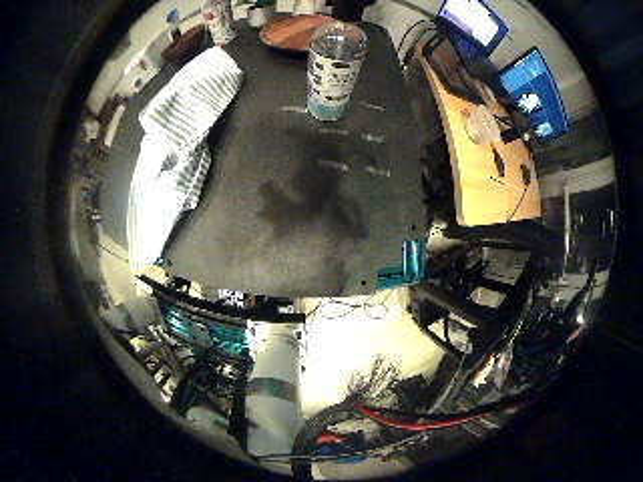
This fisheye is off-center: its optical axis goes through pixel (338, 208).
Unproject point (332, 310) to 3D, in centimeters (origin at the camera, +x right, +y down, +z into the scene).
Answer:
(-8.3, 82.3, 101.0)

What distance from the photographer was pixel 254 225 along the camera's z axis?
207 millimetres

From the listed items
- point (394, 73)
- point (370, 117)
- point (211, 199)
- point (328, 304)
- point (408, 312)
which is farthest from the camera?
point (408, 312)

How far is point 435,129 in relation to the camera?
20.80 inches

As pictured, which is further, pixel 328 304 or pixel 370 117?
pixel 328 304

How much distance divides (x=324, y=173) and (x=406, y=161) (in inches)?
6.27

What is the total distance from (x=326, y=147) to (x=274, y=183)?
104mm

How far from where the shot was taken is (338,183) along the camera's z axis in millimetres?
239

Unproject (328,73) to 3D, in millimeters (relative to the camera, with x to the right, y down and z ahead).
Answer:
(-18, -156, 143)

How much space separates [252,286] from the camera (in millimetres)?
195

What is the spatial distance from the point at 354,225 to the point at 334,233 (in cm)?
3.4

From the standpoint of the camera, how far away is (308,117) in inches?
9.54

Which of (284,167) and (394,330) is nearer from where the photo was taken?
(284,167)

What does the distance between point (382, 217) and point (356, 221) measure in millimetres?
46

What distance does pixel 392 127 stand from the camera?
274 millimetres

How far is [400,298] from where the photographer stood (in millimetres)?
1127

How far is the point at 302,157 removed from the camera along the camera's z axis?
0.233m

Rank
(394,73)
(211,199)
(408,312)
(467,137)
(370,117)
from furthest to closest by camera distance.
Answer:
1. (408,312)
2. (467,137)
3. (394,73)
4. (370,117)
5. (211,199)

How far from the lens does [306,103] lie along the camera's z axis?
245mm

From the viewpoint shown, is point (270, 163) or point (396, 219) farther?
point (396, 219)

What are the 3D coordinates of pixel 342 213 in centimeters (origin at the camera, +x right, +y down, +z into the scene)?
(-0.1, 1.6, 23.5)

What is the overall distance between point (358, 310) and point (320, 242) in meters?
1.157

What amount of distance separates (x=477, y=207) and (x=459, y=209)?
74mm
